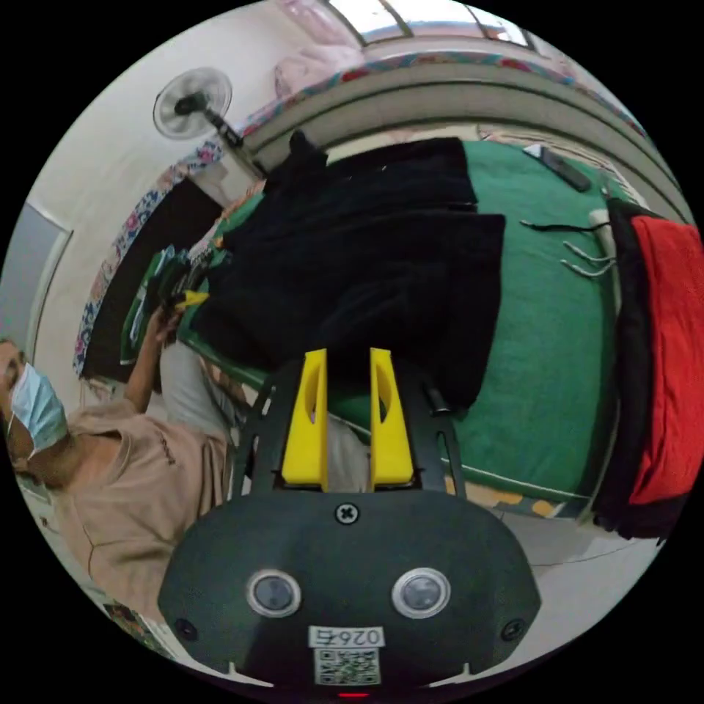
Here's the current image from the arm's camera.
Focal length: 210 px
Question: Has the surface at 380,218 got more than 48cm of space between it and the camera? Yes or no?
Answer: no

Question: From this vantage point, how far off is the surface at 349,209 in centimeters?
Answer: 42.5cm

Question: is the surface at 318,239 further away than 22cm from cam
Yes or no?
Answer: yes

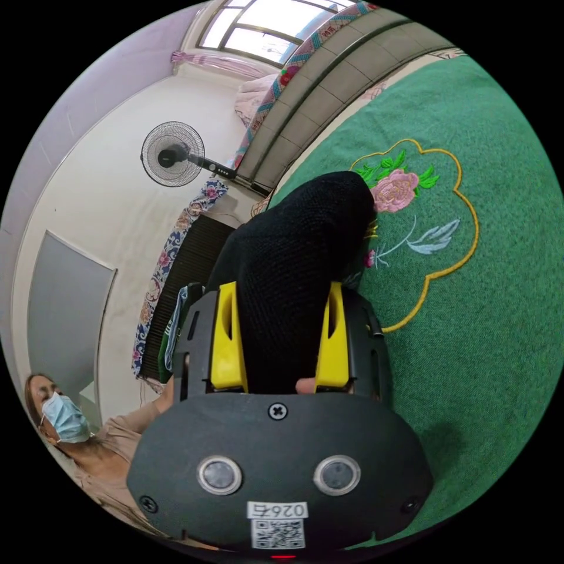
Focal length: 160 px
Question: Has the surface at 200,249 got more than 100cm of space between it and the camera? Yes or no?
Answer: yes

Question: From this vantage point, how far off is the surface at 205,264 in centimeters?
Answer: 142.5cm

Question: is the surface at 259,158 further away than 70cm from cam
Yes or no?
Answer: yes

